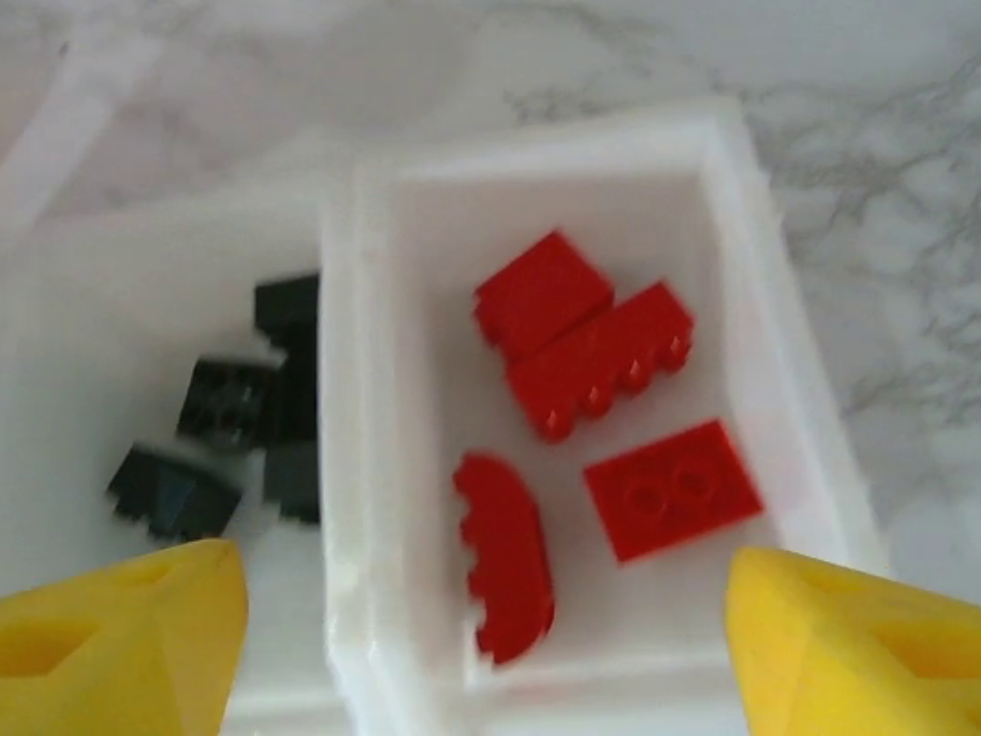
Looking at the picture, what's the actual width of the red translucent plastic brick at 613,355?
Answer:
0.027 metres.
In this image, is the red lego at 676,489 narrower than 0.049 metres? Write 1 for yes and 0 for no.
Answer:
1
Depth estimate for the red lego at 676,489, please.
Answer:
0.223 metres.
